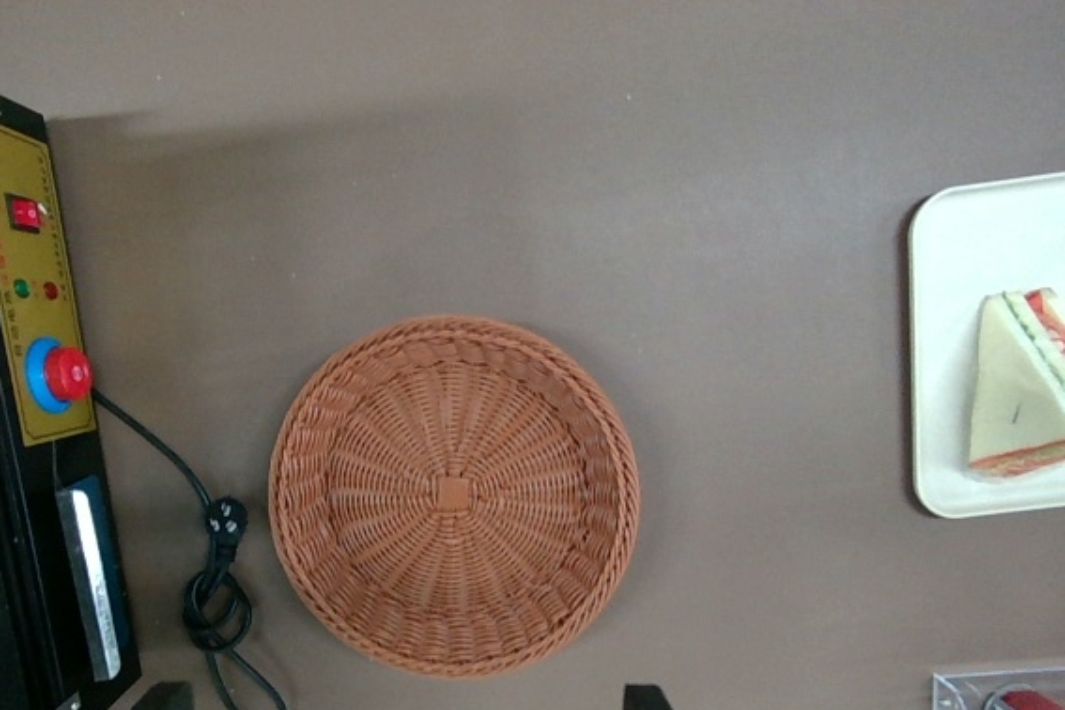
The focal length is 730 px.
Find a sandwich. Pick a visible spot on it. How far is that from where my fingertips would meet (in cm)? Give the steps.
Where the fingertips would meet: pixel (415, 694), depth ≈ 16.3 cm
Sandwich: pixel (1015, 384), depth ≈ 55.1 cm
Forward = object depth - fingertip depth = 55.1 - 16.3 = 38.8 cm
Right of the fingertips ≈ 42.8 cm
Down from the fingertips ≈ -11.1 cm
Distance = √(forward² + right² + down²) = √(38.8² + 42.8² + (-11.1)²) = 58.8 cm
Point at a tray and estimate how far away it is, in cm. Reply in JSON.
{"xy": [964, 280], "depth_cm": 57.8}
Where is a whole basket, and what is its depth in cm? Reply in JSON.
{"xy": [451, 494], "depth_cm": 61.2}
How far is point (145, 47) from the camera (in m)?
0.57
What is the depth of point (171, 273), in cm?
60.4
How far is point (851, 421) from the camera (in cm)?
60.3
